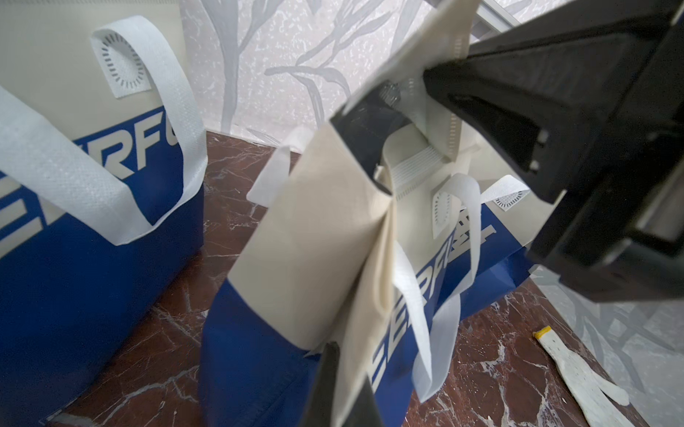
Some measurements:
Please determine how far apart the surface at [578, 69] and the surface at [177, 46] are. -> Approximately 21.3 centimeters.
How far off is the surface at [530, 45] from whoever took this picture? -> Estimated at 8.6 centimeters.
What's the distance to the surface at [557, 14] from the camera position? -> I'd say 8.1 centimeters.
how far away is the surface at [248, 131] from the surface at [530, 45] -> roughly 55.7 centimeters
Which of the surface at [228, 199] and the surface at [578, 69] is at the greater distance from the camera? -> The surface at [228, 199] is further away.
